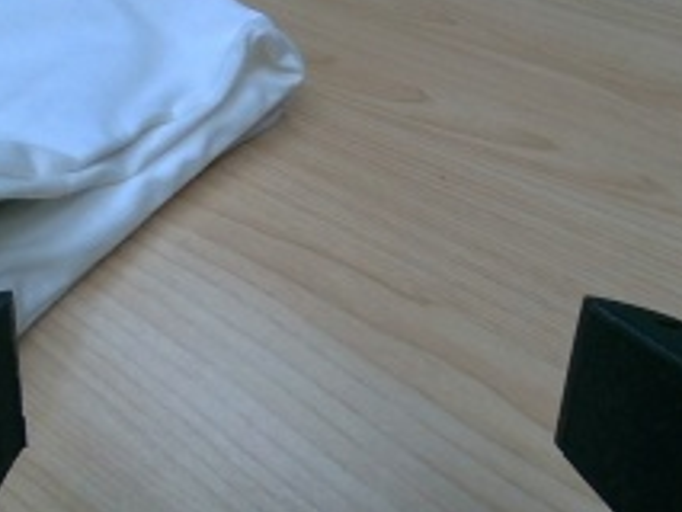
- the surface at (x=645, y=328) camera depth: 92 millimeters
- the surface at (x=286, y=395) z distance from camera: 174 millimeters
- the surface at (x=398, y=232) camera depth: 222 millimeters
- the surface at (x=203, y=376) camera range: 175 millimeters
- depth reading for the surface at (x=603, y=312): 97 millimeters
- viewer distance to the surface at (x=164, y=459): 157 millimeters
